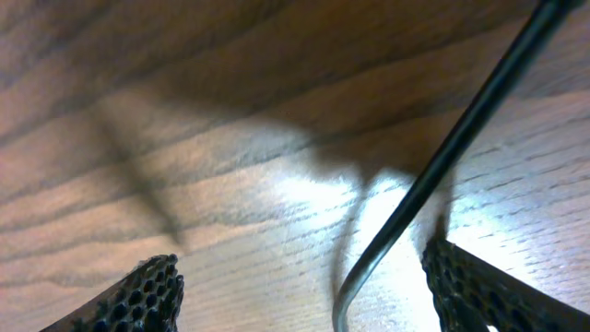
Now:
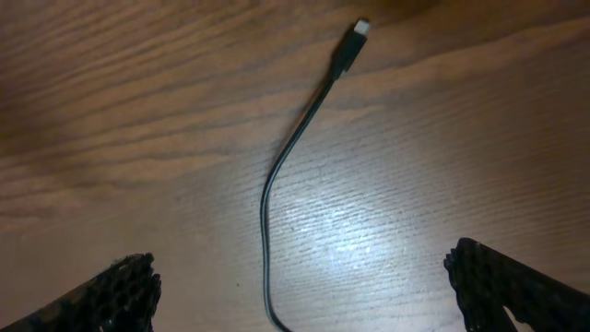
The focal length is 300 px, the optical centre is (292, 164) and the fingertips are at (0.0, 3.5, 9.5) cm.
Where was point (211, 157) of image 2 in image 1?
[215, 229]
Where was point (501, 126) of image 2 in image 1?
out of view
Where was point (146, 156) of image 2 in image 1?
[86, 239]
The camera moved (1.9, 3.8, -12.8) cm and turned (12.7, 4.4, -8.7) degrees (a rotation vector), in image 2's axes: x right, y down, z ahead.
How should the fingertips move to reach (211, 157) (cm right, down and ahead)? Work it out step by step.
Match in image 1: (215, 229)
Lens distortion: small
With the camera's turn undone = (215, 229) rotated by (-12.7, -4.4, 8.7) degrees = (168, 290)
Parallax in y = 290 - 157 = 133 px
Pixels from centre = 290 - 164 = 126 px
Depth = (focal length * move down - pixels from centre * move ahead) / parallax = (300 * 3.8 - 126 * (-12.8)) / 133 = (1140 - (-1612.8)) / 133 = 2752.8 / 133 = 20.7 cm
Right of the camera = (x - centre x) * depth / focal length = (211 - 292) * 20.7 / 300 = -5.6 cm
Down from the camera = (y - centre y) * depth / focal length = (157 - 164) * 20.7 / 300 = -0.5 cm
From the fingertips = (right, down, depth) - fingertips = (-5.6, -0.5, 20.7) - (0.0, 3.5, 9.5) = (-5.6, -4.0, 11.2) cm
Is that point where the fingertips would close? no
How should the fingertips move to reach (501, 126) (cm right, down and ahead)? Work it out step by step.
Match in image 1: out of view, so can't triangulate
Depth by eye ~ 18.7 cm
Right of the camera ~ 13.2 cm
Down from the camera ~ -2.4 cm
From the fingertips = (right, down, depth) - fingertips = (13.2, -2.4, 18.7) - (0.0, 3.5, 9.5) = (13.2, -5.9, 9.2) cm
Is that point where the fingertips would close? no
